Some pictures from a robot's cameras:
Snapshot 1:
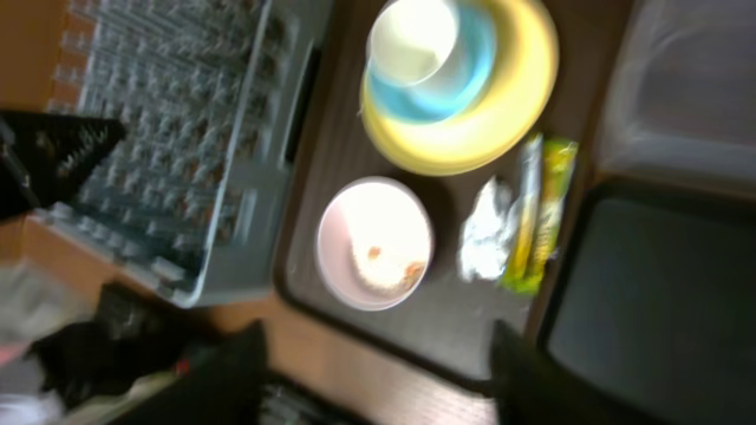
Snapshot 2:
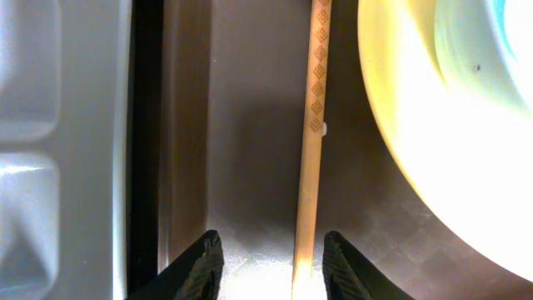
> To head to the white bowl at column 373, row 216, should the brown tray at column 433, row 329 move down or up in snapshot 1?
Up.
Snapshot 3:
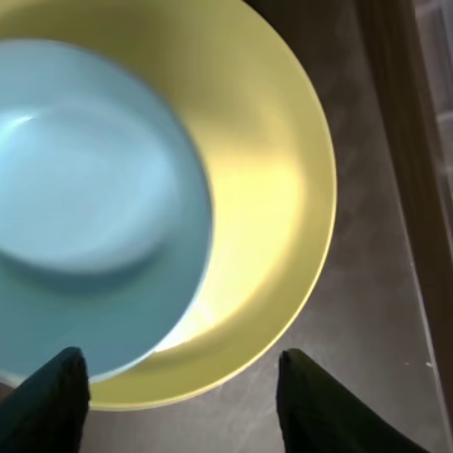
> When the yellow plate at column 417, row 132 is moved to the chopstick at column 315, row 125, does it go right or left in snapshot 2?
Left.
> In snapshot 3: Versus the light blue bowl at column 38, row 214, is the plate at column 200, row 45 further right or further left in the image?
Right.
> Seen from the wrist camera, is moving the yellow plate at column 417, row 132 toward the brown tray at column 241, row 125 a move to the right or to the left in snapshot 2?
Left.
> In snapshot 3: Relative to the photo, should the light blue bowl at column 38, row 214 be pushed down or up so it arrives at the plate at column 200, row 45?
Up.
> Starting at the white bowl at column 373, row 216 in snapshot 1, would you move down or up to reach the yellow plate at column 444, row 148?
Up.
